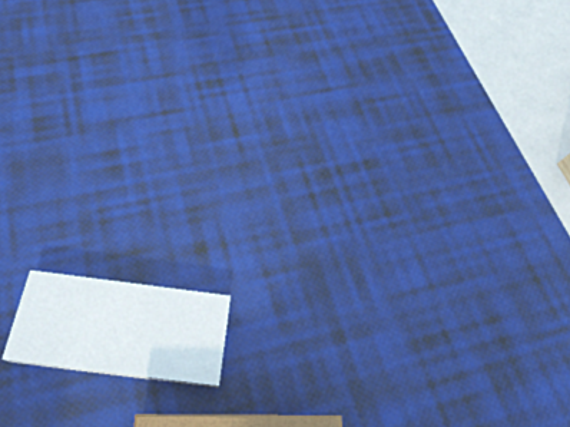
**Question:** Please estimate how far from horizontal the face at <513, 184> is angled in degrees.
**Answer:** around 0 deg

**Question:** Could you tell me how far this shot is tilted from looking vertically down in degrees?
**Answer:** around 27 deg

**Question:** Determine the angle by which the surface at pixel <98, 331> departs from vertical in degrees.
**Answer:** around 90 deg

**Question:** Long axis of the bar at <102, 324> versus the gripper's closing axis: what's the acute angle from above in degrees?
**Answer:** around 6 deg

